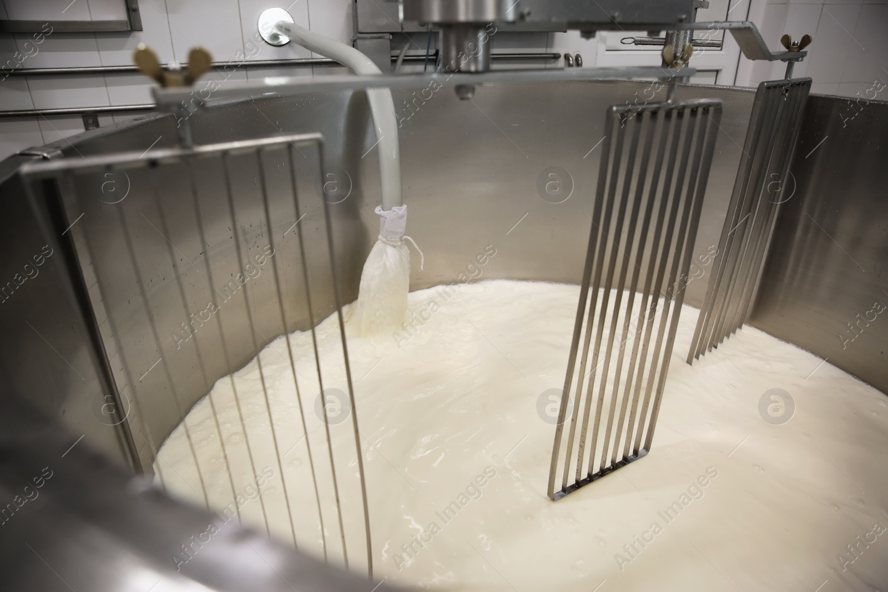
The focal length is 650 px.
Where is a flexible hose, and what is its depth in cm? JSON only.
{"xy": [374, 99], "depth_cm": 177.1}
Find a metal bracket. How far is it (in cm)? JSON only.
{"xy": [748, 41], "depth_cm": 142.9}
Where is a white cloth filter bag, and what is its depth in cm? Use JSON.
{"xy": [384, 279], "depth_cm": 189.3}
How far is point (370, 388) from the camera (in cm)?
171.8
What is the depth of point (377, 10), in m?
2.116
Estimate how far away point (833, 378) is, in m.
1.794
